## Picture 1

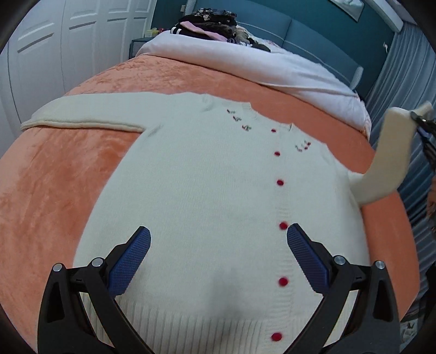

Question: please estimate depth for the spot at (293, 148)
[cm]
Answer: 37.5 cm

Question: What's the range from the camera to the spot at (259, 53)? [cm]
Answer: 63.5 cm

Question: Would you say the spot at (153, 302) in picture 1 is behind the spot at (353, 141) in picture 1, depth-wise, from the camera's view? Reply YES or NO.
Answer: NO

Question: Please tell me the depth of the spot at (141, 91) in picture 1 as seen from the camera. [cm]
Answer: 37.3 cm

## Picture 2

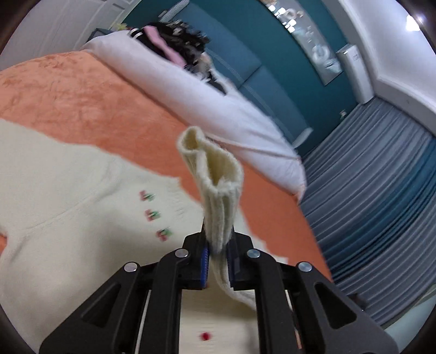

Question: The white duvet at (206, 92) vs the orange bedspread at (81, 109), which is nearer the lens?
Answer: the orange bedspread

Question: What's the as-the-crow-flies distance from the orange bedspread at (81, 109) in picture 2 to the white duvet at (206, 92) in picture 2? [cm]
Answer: 46.5 cm

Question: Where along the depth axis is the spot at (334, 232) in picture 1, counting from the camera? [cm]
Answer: 24.5 cm

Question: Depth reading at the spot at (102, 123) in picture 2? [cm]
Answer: 26.5 cm

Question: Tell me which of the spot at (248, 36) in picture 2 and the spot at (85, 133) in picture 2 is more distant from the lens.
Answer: the spot at (248, 36) in picture 2

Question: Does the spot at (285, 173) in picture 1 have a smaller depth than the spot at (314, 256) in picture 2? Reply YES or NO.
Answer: YES

